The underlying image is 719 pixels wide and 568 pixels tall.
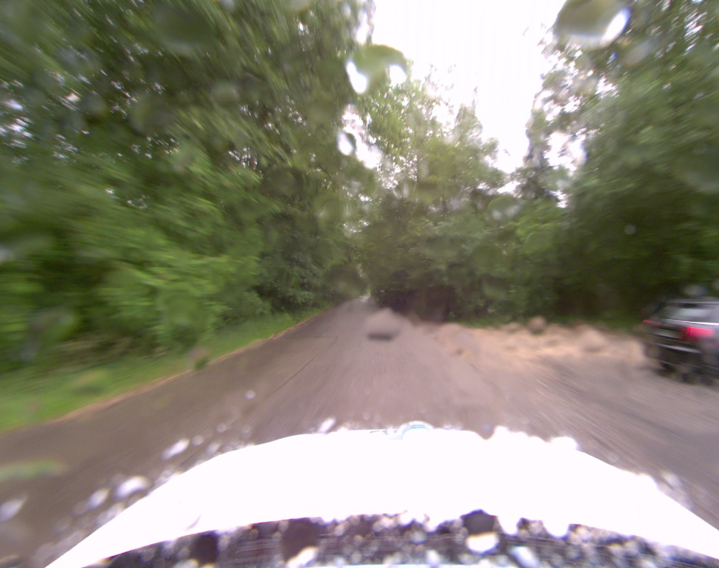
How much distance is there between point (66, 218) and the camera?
258 inches

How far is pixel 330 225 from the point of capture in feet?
77.5

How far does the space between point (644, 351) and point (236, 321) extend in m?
12.4

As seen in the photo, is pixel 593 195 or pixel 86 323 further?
pixel 593 195

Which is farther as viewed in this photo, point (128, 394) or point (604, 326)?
point (604, 326)

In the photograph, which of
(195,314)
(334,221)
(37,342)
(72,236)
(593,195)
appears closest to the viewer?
(37,342)

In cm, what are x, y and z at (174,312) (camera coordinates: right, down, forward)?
(-328, 52, 692)

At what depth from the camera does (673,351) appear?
5.76 m

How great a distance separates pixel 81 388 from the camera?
585 cm

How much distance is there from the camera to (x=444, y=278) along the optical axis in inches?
681

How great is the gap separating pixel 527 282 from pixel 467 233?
464cm

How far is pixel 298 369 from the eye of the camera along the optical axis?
763cm

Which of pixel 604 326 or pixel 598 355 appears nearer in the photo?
pixel 598 355

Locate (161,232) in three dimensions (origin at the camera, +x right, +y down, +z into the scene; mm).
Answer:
(-4429, -1143, 8785)

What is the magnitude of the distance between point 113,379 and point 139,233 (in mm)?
2483

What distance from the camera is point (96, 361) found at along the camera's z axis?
7083 millimetres

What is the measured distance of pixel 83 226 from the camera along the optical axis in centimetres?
584

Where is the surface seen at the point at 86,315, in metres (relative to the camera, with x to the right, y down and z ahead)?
(-5.80, 0.67, 8.45)

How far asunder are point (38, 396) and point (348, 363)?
16.1 ft

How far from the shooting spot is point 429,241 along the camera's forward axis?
1886cm

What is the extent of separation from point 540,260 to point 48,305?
1812 centimetres

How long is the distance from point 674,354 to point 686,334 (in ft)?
1.30

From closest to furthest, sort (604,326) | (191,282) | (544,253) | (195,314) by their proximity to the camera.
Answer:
(191,282), (195,314), (604,326), (544,253)
